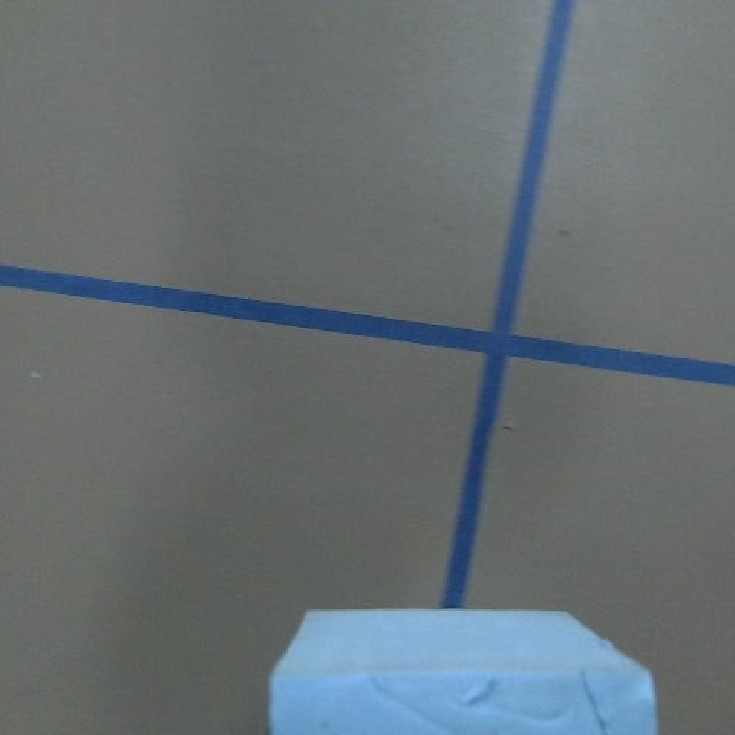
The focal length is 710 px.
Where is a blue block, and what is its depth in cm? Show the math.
Position in the image: (360, 672)
Edge pixels: (274, 672), (648, 672)
Span in the image = 648 − 274 = 374 px
Real span ≈ 7.1 cm
Distance from the camera = focal length × real span ÷ span in the image = 710 × 7.1 ÷ 374 = 13.5 cm
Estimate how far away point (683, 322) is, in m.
0.328
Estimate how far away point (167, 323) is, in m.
0.330
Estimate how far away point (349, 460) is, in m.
0.324
